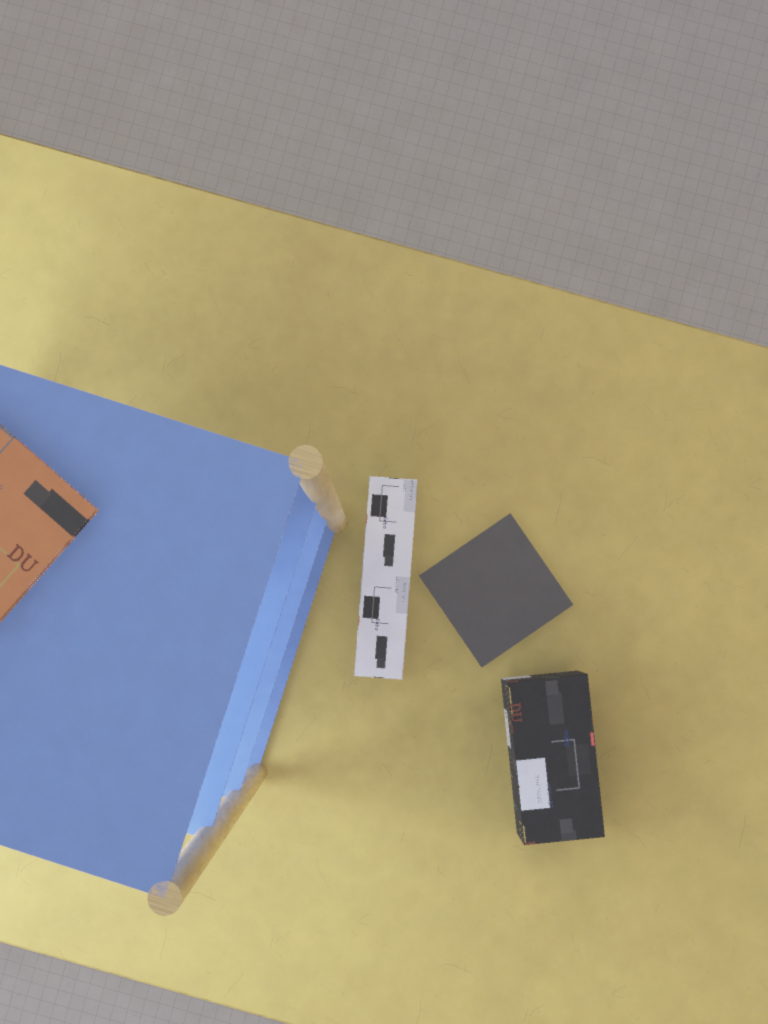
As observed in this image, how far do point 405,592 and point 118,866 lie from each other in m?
0.699

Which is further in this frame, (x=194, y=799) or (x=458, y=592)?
(x=458, y=592)

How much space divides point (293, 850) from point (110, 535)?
75.0cm

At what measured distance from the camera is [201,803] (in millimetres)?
1155

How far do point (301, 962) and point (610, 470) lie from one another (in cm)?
53.8

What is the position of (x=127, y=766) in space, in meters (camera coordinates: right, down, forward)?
(-0.136, 0.135, 0.927)

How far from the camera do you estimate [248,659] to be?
116.0 cm

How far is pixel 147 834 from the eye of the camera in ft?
3.036

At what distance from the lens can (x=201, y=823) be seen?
1155 mm

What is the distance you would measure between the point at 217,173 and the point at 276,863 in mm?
1101

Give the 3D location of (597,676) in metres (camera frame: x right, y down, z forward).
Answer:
(0.198, 0.153, 1.627)

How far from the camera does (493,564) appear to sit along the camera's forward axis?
1.629 meters

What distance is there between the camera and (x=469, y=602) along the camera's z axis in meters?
1.627

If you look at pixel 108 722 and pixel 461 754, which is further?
pixel 461 754

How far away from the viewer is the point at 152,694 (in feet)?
3.049

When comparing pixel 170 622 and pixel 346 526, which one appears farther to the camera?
pixel 346 526

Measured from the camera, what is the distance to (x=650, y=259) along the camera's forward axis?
93.47 inches
